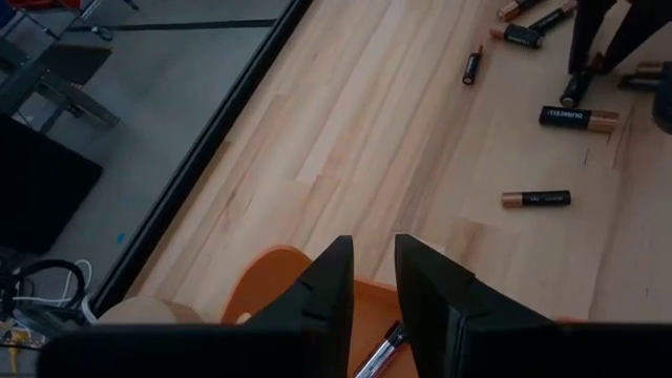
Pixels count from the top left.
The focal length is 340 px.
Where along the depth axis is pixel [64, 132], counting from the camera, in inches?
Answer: The depth is 101.9 in.
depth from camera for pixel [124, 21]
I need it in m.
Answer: Its depth is about 3.261 m.
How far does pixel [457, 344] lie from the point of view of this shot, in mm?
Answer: Roughly 61 mm from the viewpoint.
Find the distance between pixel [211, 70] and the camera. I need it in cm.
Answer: Pixel [211, 70] sits about 218.1 cm away.
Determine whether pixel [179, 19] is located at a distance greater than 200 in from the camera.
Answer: No
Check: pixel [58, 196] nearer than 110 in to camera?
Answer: Yes
